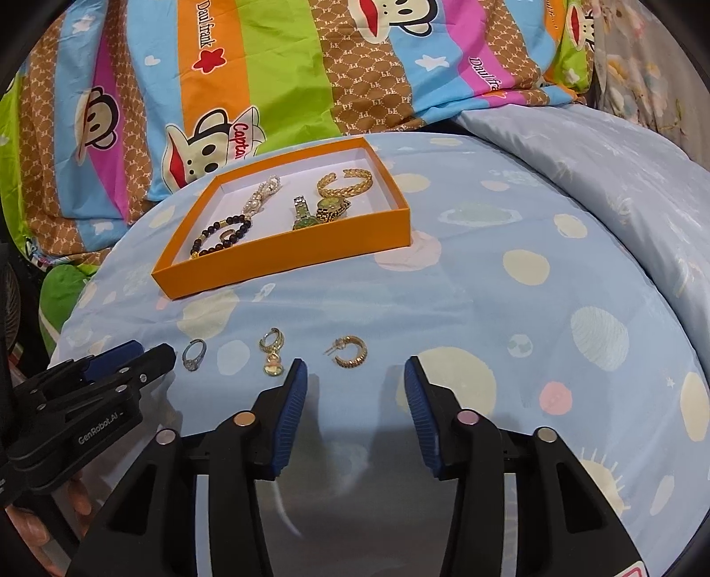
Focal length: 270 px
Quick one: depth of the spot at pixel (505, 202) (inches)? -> I'd say 8.5 in.
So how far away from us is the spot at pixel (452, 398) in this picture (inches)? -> Approximately 3.4 in.
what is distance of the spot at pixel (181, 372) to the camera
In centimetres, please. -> Roughly 15.0 cm.
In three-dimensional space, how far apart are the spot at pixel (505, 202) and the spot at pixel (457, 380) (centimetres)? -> Approximately 18.3 cm.
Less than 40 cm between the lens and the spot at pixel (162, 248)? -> yes
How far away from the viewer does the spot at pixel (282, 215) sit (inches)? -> Roughly 10.0 in.
